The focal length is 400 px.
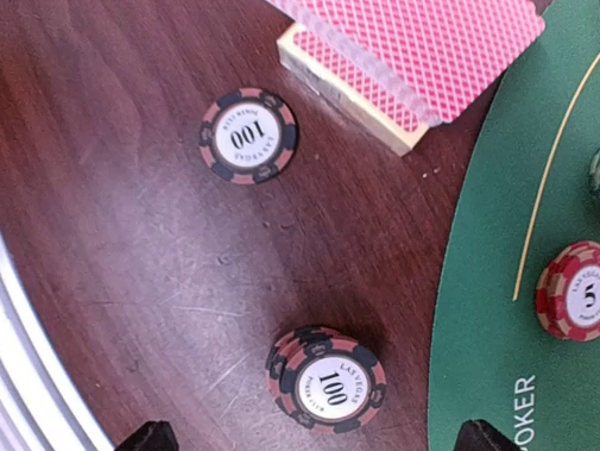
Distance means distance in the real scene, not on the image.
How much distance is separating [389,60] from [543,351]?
0.142 metres

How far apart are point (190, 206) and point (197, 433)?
10.3 centimetres

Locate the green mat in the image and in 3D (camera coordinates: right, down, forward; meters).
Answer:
(589, 427), at (0.150, 0.104, 0.153)

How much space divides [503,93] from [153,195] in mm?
157

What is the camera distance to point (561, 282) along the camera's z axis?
0.140 meters

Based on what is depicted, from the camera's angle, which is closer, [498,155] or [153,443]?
[153,443]

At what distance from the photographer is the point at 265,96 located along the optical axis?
0.158 meters

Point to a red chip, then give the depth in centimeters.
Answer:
(579, 290), 14.0 centimeters

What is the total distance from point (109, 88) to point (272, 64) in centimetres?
7.6

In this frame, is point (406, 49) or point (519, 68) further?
point (519, 68)

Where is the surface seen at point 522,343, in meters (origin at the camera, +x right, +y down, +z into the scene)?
(0.098, 0.052, 0.155)

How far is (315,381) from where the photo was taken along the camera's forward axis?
14.1cm

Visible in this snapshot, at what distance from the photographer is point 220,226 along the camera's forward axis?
0.163 m

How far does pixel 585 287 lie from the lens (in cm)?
14.0

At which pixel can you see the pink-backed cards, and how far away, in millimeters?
(399,23), 123 millimeters

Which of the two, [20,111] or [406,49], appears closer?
[406,49]

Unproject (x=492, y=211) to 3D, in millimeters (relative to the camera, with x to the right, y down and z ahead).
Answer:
(80, -6, 155)

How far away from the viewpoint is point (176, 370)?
164mm

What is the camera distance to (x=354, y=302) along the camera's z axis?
0.526 feet

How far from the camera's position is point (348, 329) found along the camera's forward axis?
161 mm
